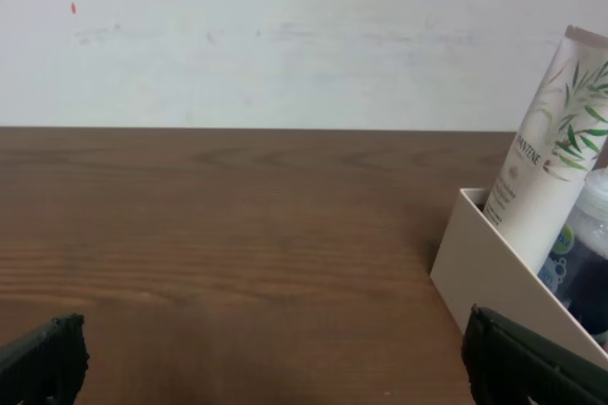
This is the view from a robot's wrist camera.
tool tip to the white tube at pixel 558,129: 8.8 in
